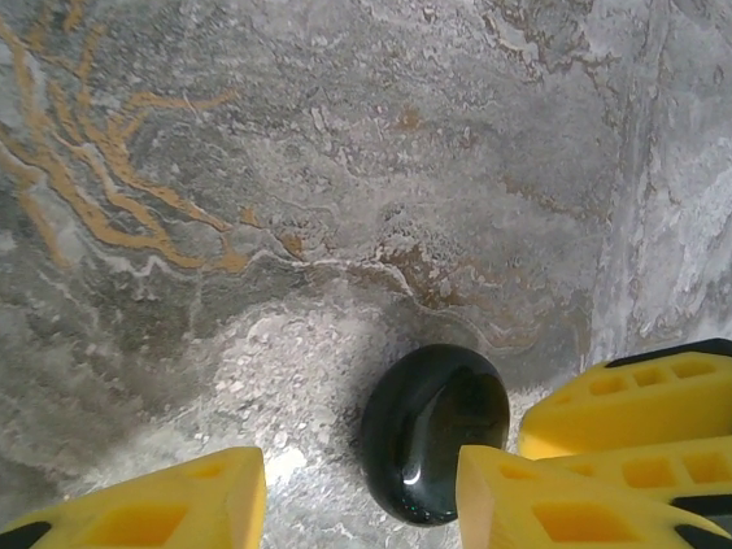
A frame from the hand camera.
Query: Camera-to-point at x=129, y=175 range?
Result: The range from the camera to the point at x=129, y=175 is 9.3 centimeters.
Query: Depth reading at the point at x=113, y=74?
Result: Along the camera's viewing axis, the point at x=113, y=74 is 9.0 centimeters out.
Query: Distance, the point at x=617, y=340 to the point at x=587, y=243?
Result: In the real scene, the point at x=617, y=340 and the point at x=587, y=243 are separated by 5.7 centimeters, point to point.
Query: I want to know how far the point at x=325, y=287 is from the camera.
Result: The camera is separated from the point at x=325, y=287 by 12.5 centimeters.
